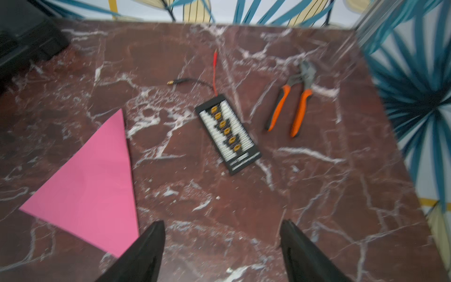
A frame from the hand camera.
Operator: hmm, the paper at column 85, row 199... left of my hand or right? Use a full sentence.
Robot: In this image, the paper at column 85, row 199 sits on the gripper's left.
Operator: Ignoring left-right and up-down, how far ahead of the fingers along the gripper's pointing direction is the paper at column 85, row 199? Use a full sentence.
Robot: Along the tool axis, the paper at column 85, row 199 sits beyond the tool tip by 0.135 metres.
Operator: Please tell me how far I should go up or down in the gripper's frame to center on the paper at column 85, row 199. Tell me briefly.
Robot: It's 0.119 metres down in the gripper's frame.
